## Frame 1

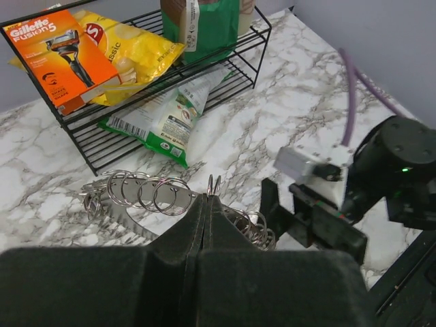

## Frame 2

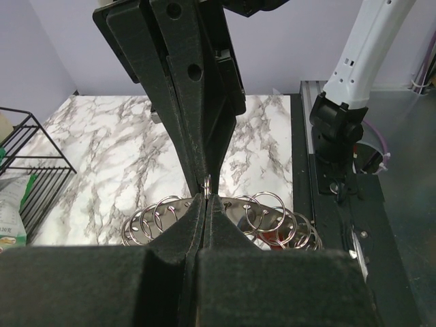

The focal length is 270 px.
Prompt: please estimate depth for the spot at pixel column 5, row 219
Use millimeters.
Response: About 442 millimetres.

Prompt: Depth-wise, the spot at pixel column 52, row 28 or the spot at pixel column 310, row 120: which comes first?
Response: Should be the spot at pixel column 310, row 120.

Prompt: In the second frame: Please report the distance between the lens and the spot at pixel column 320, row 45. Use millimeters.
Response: Depth: 699 millimetres.

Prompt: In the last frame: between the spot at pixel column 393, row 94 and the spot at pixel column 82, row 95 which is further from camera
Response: The spot at pixel column 82, row 95 is further.

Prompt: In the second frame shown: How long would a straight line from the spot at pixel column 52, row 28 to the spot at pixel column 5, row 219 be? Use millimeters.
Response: Straight line: 605 millimetres.

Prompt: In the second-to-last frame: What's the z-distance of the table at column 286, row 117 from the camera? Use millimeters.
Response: The table at column 286, row 117 sits about 649 millimetres away.

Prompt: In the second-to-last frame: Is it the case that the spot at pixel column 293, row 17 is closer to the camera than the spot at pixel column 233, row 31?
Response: No.

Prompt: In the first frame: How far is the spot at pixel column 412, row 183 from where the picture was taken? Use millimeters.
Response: Roughly 290 millimetres from the viewpoint.

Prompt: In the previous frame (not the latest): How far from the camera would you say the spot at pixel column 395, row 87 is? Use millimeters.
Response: Its depth is about 760 millimetres.

